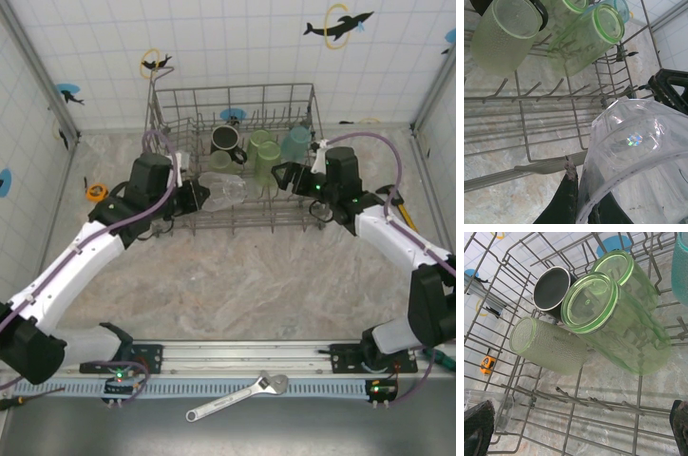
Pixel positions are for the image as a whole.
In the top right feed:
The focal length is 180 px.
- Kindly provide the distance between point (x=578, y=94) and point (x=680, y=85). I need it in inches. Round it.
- 10 in or so.
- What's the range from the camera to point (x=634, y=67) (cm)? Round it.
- It's about 60 cm away.
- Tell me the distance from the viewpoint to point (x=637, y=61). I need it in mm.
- The camera is 620 mm from point (x=637, y=61).
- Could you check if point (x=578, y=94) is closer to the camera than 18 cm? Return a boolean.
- False
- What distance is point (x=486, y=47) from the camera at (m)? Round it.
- 0.24 m, roughly.
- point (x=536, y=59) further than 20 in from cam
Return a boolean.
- False
